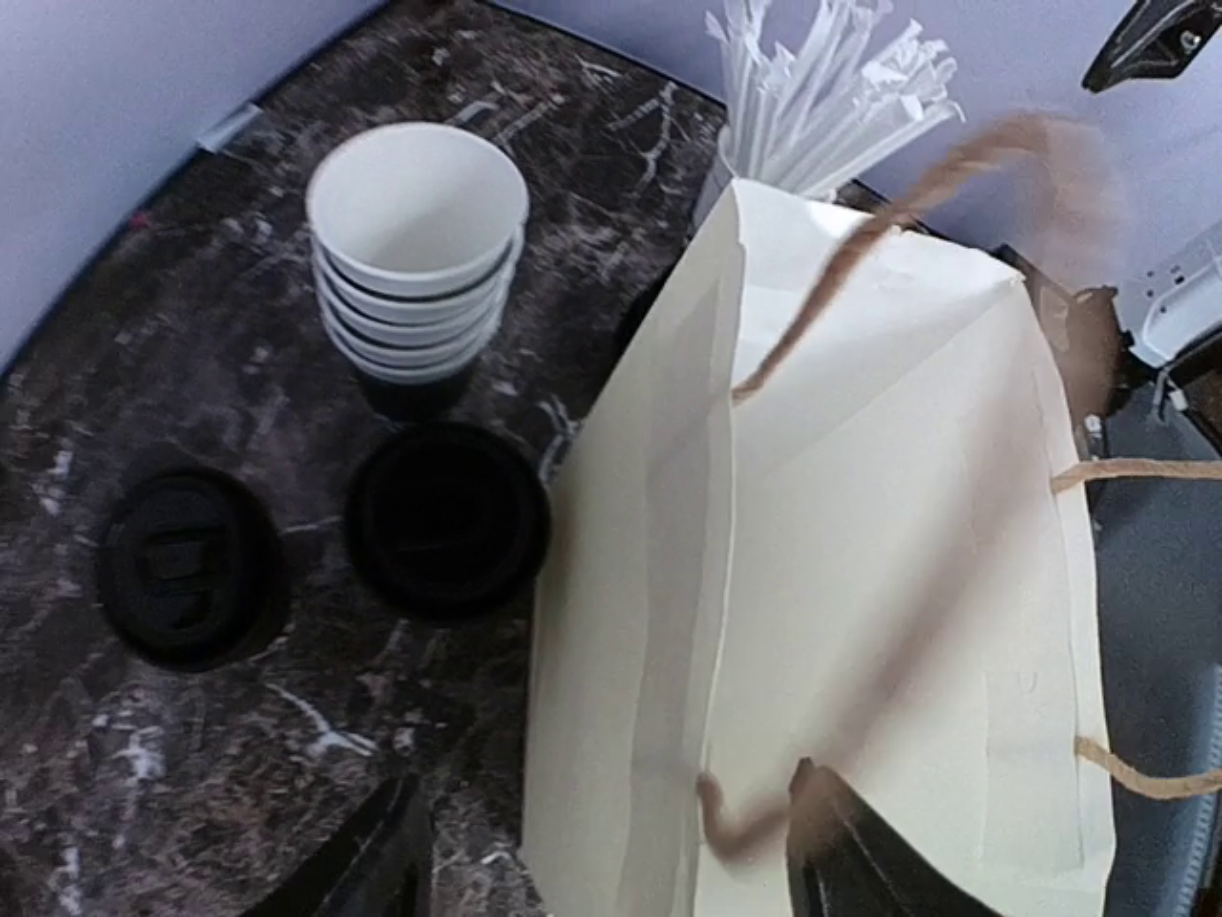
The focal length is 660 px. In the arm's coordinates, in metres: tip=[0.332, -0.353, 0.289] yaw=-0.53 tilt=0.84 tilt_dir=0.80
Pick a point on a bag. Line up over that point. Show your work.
Bag: pixel (860, 415)
Where the gripper would land: (484, 742)
Gap right in the picture: about 0.116 m
Gap up in the picture: about 0.117 m
Picture right, in the arm's axes = (cos(yaw), sin(yaw)) = (cos(-0.53), sin(-0.53)) = (0.863, -0.506)
Picture up, in the arm's axes = (-sin(yaw), cos(yaw)) = (0.506, 0.863)
Move = gap right * picture right + gap up * picture up = 0.116 * (0.863, -0.506) + 0.117 * (0.506, 0.863) = (0.159, 0.042) m
Target = tip + move = (0.332, -0.353) + (0.159, 0.042) = (0.491, -0.311) m
Length of the move = sqrt(0.159^2 + 0.042^2) = 0.164 m
Lined up already (within 0.02 m)? 0.164 >= 0.02, so no
